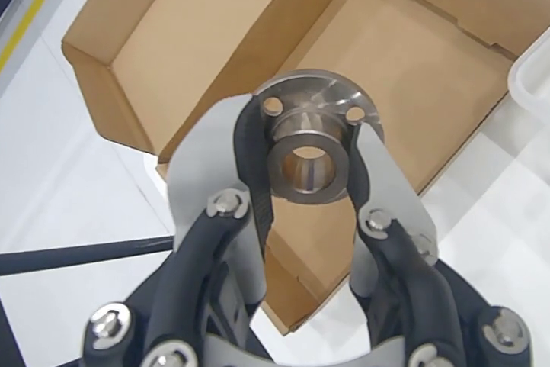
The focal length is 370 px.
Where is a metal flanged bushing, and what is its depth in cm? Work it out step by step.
Pixel: (313, 111)
Edge pixels: (313, 69), (333, 201)
Apparent size = sqrt((333 - 313)^2 + (201 - 69)^2) = 134 px
Actual size: about 4.9 cm
Distance = focal length * actual size / apparent size = 370 * 4.9 / 134 = 13.5 cm
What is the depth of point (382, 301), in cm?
8.5
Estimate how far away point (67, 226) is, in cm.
127.6
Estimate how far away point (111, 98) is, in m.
0.406
